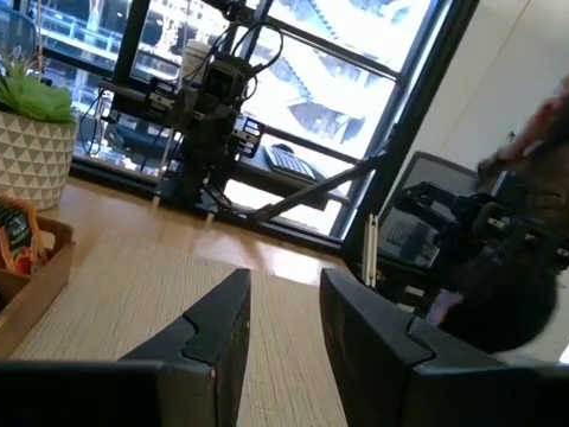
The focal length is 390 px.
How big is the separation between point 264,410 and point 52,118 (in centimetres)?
45.5

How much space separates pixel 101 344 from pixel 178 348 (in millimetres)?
302

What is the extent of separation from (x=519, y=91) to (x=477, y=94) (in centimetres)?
26.1

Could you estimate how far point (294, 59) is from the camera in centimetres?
203.3

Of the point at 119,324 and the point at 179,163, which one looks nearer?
the point at 119,324

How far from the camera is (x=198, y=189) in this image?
719 millimetres

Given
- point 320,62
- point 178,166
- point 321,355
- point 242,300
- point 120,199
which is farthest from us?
point 320,62

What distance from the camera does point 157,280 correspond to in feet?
1.431

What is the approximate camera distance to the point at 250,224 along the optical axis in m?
0.736

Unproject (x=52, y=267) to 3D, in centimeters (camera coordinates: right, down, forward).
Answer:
(-19.8, 4.6, 31.1)

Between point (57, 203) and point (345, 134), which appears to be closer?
point (57, 203)

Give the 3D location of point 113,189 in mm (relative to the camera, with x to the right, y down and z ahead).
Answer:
(-300, -43, 648)

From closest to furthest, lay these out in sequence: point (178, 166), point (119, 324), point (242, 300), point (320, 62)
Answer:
1. point (242, 300)
2. point (119, 324)
3. point (178, 166)
4. point (320, 62)

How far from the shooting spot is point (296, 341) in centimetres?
43.4

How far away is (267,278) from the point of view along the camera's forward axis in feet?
1.814

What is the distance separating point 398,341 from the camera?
0.072m

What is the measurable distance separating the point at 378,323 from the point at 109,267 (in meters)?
0.411

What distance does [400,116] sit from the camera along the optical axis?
759 mm

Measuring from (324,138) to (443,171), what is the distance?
76.1cm

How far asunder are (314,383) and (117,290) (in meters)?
0.223

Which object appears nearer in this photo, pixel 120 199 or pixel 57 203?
pixel 57 203

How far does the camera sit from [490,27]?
9.405 ft

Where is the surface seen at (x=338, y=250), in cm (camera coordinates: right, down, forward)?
(10.6, 7.6, 78.5)
